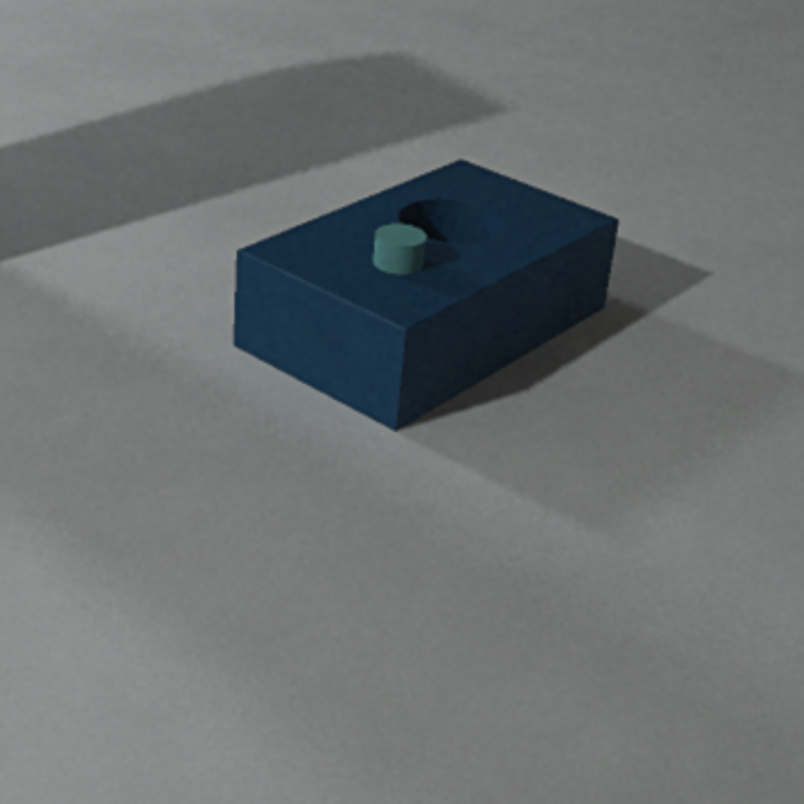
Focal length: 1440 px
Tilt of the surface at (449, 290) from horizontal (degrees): 1
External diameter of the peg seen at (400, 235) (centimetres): 1.3
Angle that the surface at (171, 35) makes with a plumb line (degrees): 90
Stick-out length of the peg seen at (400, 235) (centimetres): 0.8
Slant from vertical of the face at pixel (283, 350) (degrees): 0
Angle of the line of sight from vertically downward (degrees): 58
